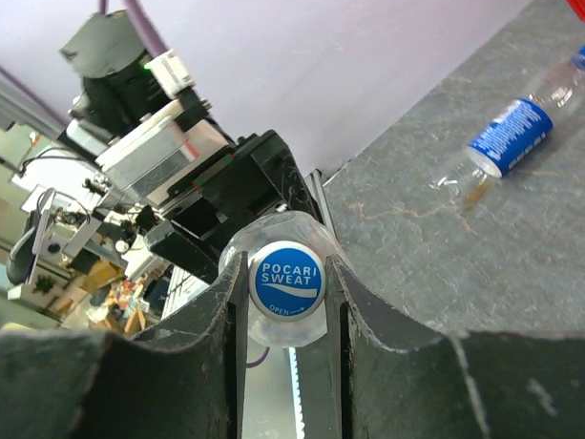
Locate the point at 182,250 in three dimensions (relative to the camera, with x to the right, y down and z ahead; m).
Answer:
(-0.069, 0.019, 0.235)

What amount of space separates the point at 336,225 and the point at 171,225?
0.463 meters

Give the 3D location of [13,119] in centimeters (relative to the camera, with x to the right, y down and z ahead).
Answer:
(-53.1, -19.0, 70.6)

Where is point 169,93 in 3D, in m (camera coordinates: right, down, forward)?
(-0.060, -0.062, 0.182)

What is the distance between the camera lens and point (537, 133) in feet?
1.371

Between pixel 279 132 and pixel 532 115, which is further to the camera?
pixel 279 132

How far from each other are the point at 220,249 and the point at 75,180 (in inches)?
169.43

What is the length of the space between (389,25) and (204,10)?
1.114 ft

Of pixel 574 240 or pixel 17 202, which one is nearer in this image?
pixel 574 240

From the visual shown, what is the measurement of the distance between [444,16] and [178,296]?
90.2 cm

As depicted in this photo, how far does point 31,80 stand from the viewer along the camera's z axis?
69.5 cm

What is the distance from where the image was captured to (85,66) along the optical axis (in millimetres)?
224

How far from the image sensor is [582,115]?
16.68 inches

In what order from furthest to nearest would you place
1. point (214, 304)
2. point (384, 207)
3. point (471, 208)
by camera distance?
point (384, 207), point (471, 208), point (214, 304)

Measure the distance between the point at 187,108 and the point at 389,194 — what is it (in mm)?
472

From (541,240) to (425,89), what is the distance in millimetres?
464

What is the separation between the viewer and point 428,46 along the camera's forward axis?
0.716m

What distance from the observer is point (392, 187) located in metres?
0.607

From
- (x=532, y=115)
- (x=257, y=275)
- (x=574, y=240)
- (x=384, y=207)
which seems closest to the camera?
(x=257, y=275)

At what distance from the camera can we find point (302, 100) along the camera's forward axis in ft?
2.496

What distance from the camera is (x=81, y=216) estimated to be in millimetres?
847

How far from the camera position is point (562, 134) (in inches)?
16.89
